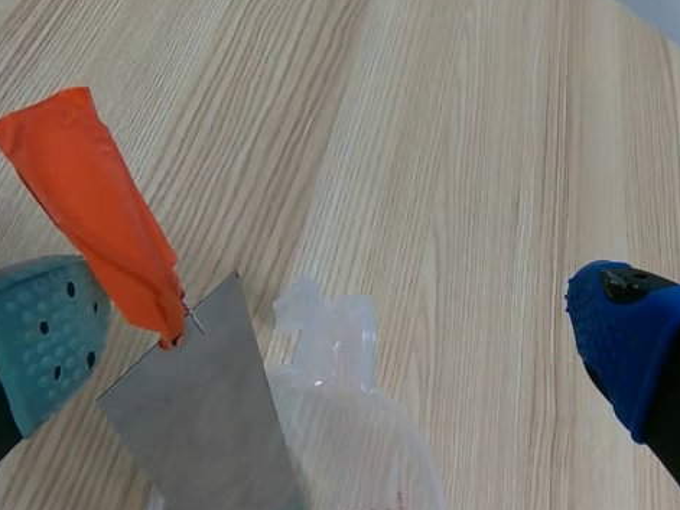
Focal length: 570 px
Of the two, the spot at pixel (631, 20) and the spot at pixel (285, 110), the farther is the spot at pixel (631, 20).
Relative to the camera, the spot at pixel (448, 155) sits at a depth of 37 cm.
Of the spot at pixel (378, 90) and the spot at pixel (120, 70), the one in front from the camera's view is the spot at pixel (120, 70).
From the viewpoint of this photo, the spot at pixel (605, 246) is 41 cm away.
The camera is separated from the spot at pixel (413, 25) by 41 cm.
